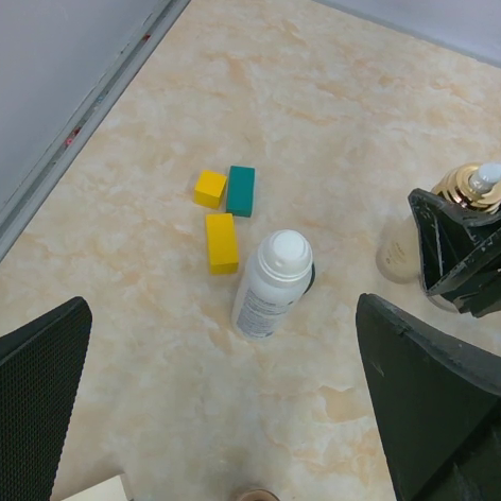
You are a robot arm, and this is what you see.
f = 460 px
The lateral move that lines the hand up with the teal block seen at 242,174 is 2 centimeters right.
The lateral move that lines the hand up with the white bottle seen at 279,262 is 3 centimeters right.
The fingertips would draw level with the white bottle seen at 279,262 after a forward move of 8 centimeters.
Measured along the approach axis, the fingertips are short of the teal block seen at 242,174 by 27 centimeters.
